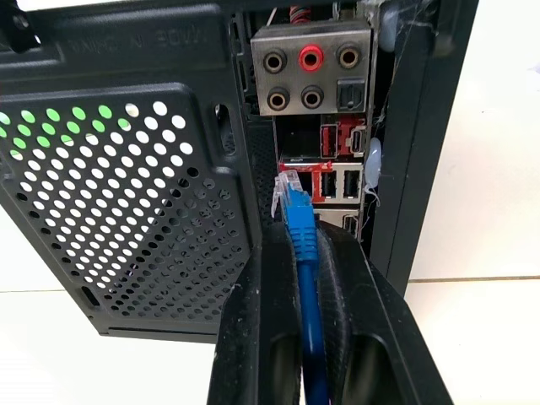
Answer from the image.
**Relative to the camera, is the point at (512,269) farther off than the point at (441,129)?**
yes

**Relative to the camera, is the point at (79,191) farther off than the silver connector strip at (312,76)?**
yes

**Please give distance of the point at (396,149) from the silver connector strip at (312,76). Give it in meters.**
They're about 0.042 m apart.

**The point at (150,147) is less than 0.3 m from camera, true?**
yes

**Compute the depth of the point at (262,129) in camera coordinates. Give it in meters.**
0.130 m.

